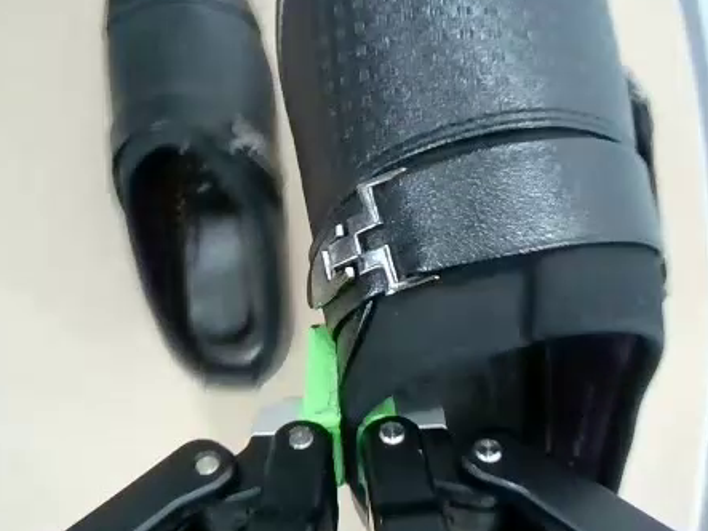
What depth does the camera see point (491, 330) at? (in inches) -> 4.0in.
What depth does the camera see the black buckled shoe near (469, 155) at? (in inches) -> 4.1in.
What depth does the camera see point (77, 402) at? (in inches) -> 13.0in.
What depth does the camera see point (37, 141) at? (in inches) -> 12.2in.
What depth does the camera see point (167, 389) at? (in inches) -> 13.3in.
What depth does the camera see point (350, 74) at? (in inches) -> 4.6in.
